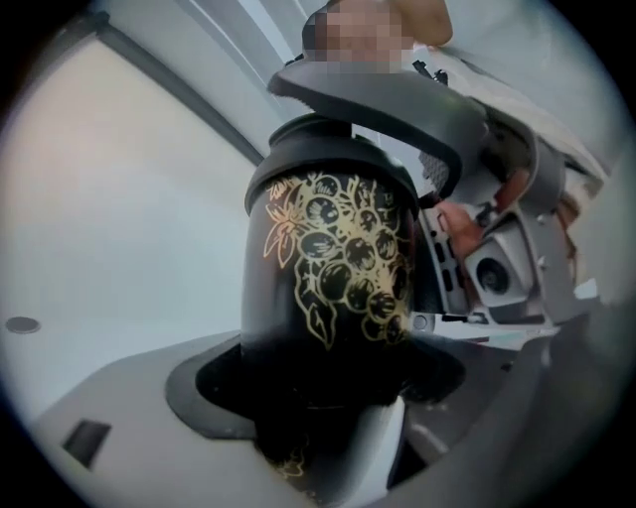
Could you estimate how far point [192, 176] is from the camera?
Approximately 22.4 inches
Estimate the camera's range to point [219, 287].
Approximately 28.4 inches
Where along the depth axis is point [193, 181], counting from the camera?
Approximately 22.7 inches
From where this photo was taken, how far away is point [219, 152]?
Approximately 27.5 inches
